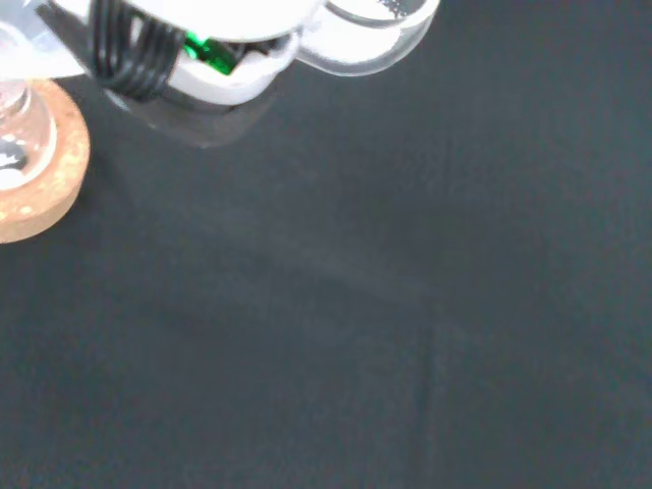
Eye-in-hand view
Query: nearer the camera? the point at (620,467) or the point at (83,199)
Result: point at (83,199)
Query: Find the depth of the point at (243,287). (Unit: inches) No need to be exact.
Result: 13
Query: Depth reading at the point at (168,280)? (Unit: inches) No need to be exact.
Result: 13
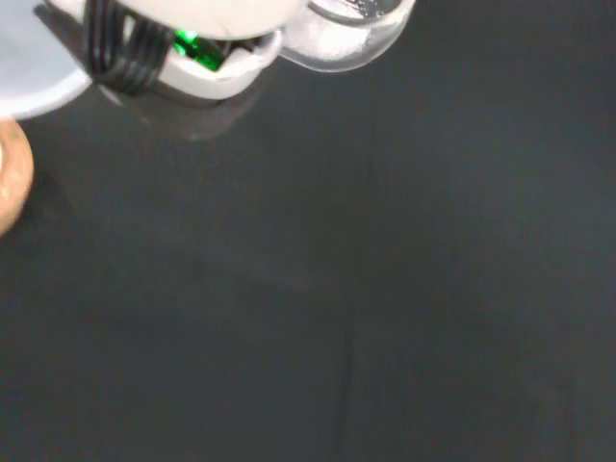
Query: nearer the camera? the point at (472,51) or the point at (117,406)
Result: point at (117,406)
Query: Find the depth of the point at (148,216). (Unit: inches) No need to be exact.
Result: 14
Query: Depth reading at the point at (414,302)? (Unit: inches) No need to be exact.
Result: 17
